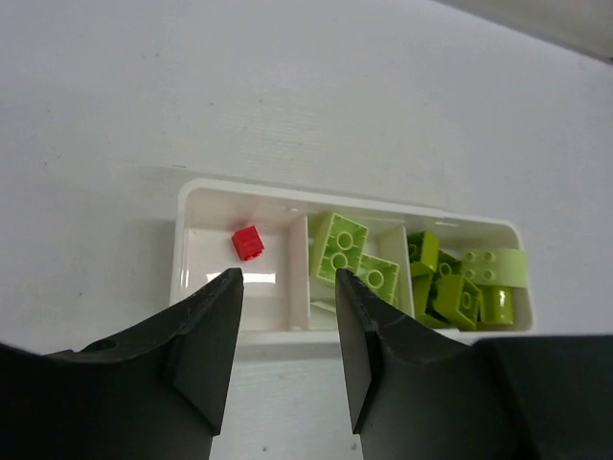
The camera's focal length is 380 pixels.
Q: If a vertical crop line were drawn between the small red lego located at (x=247, y=243) and the lime-green brick located at (x=341, y=237), which side, right or left, should you keep to retain the lime-green brick located at (x=341, y=237)?
A: Right
Q: One person says the lime-green brick located at (x=341, y=237) is left of the small red lego located at (x=247, y=243) in the camera view; another says right. Which word did the mistaken person use: right or left?
A: Left
